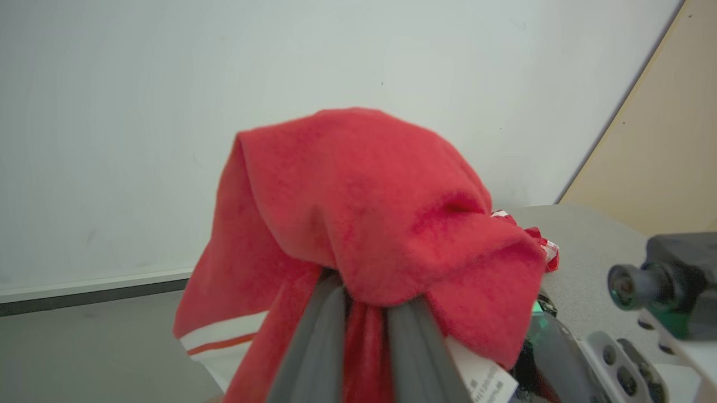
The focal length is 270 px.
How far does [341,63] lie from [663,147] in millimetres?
1445

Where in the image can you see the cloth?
(358, 207)

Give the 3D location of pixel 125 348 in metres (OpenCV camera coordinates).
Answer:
(-0.513, 0.295, 0.567)

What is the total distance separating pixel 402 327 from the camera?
69mm

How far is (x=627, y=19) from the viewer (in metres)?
1.012

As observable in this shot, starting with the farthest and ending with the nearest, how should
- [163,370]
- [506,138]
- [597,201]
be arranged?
[597,201] > [506,138] > [163,370]

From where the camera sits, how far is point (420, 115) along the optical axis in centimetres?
79.0

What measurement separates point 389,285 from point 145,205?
670 mm

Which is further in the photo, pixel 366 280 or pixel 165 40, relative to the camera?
pixel 165 40

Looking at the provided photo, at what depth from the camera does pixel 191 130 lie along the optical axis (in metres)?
0.532

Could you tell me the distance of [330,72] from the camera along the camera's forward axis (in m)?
0.605

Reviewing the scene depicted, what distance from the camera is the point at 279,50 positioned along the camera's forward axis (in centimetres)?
53.4

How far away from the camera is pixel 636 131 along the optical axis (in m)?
1.221

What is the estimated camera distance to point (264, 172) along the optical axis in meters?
0.091

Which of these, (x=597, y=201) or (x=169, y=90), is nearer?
(x=169, y=90)

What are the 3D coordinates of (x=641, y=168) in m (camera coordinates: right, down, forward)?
(1.281, -0.208, 1.180)

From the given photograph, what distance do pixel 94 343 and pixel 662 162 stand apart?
2.011 m

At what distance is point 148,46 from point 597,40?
4.719 feet
